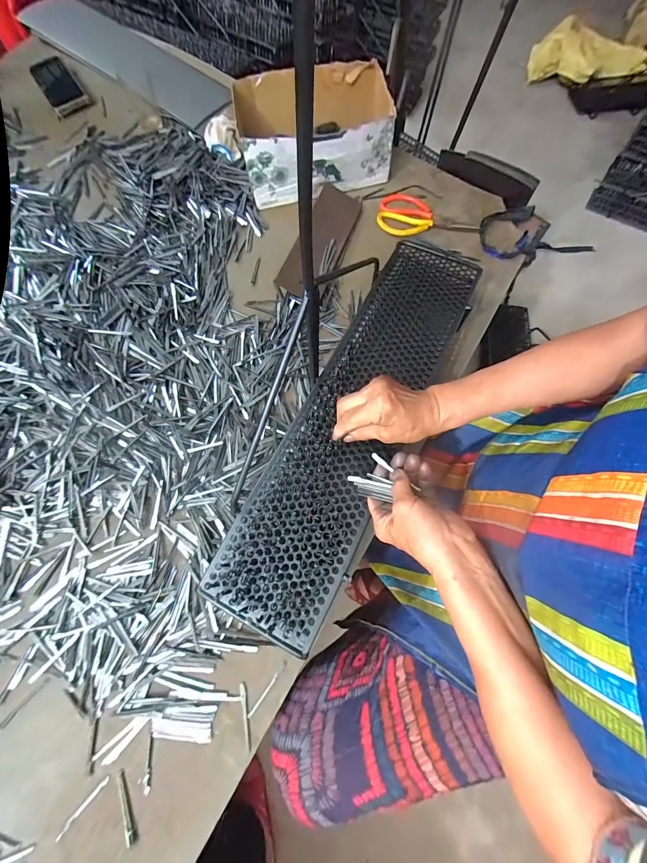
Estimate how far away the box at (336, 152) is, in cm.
63.2
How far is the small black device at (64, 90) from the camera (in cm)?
72.9
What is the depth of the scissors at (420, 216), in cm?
63.7
